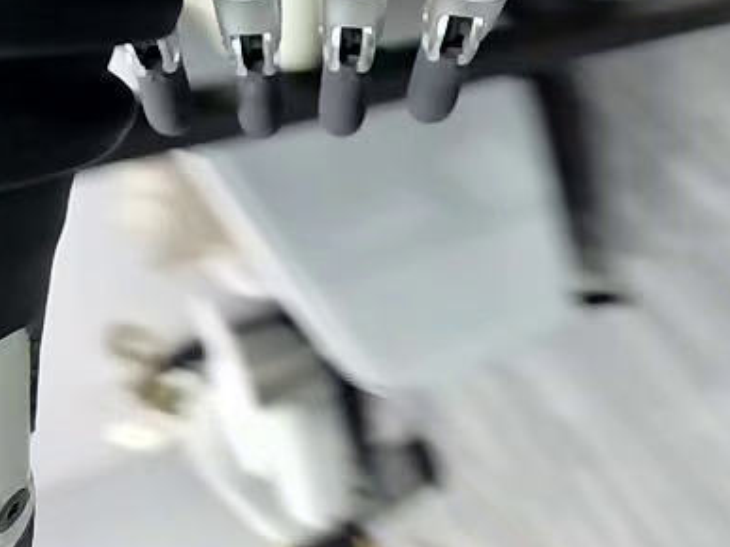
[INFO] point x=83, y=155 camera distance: 6.4 centimetres
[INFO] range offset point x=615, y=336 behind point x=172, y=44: 103.0 centimetres
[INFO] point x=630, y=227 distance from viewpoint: 104.1 centimetres
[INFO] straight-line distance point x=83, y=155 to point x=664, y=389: 120.1 centimetres
